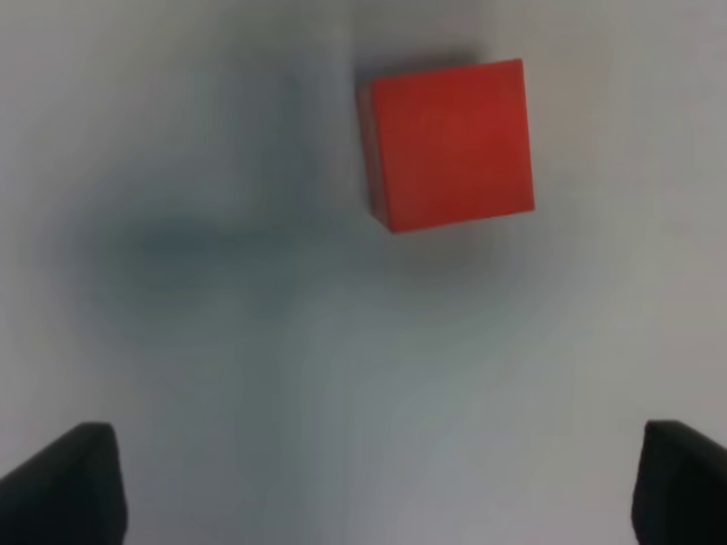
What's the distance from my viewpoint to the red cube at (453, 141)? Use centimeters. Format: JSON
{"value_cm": 17.8}
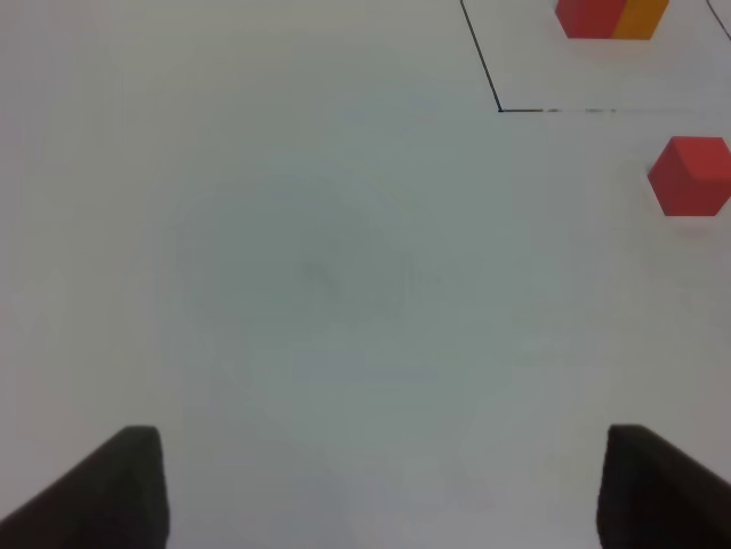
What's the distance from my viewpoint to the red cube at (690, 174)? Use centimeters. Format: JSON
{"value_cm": 46.3}
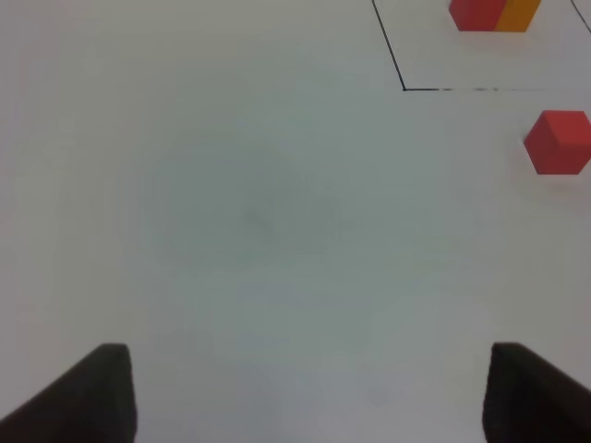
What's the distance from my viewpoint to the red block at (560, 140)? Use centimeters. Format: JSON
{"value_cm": 46.2}
